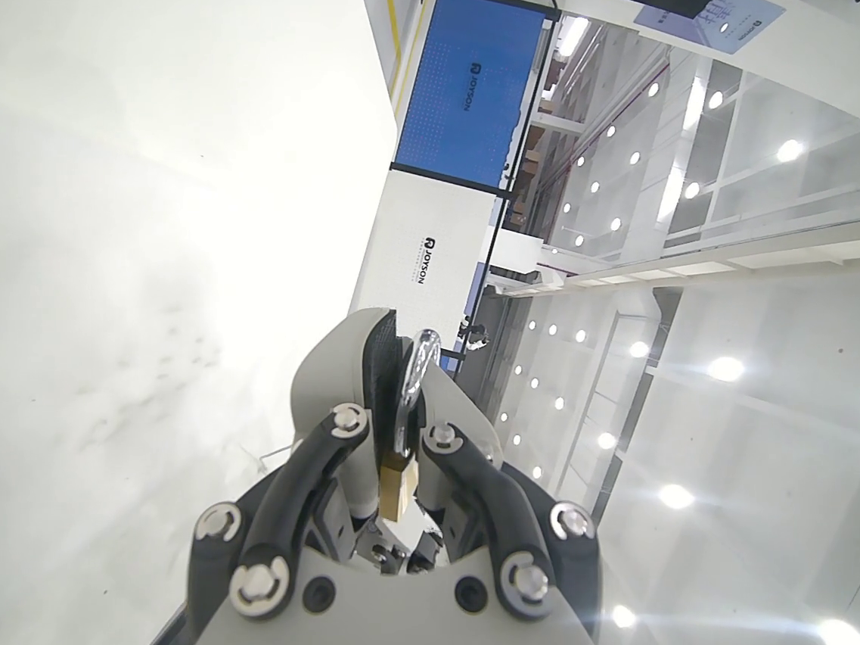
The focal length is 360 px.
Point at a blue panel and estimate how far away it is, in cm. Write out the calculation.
Location: (463, 98)
Edge pixels: (448, 182), (489, 0)
Apparent span = sqrt((489 - 448)^2 + (182 - 0)^2) = 187 px
Real span: about 146.4 cm
Depth = focal length * real span / apparent span = 360 * 146.4 / 187 = 281.8 cm
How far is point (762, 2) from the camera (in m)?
1.971
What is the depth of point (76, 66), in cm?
10.9
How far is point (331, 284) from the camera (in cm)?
49.7
